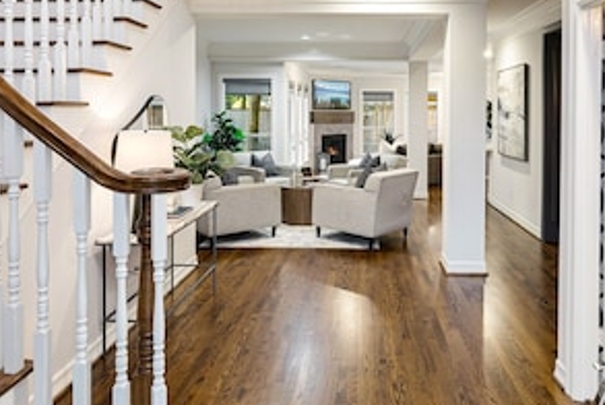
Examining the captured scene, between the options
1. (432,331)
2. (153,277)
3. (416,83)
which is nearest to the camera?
(153,277)

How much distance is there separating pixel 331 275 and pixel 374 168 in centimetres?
195

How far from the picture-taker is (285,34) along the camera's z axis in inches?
285

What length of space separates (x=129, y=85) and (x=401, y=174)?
305 centimetres

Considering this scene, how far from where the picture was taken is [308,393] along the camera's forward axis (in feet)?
9.60

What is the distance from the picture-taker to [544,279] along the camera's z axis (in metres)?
4.69

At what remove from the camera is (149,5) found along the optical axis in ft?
12.2

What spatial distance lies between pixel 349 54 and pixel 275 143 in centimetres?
217

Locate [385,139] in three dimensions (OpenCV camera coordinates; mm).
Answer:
(1755, -1353, 11613)

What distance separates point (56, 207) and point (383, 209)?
3.42 m

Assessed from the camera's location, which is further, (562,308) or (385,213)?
(385,213)

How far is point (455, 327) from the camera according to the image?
3713mm

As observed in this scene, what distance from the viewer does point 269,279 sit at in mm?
4818

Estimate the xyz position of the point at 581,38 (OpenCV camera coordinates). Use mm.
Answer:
(1330, -780, 2505)

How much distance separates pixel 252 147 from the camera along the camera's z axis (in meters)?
10.4

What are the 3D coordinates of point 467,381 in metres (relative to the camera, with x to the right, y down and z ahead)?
(0.86, 0.89, 3.00)

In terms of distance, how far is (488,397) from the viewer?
284cm

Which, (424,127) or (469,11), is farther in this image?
(424,127)

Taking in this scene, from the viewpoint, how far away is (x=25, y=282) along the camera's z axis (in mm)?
2642

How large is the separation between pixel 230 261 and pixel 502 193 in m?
4.07

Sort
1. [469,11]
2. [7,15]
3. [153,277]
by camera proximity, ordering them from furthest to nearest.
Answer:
[469,11]
[7,15]
[153,277]

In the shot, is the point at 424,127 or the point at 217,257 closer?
the point at 217,257

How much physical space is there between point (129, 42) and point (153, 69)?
19.2 inches
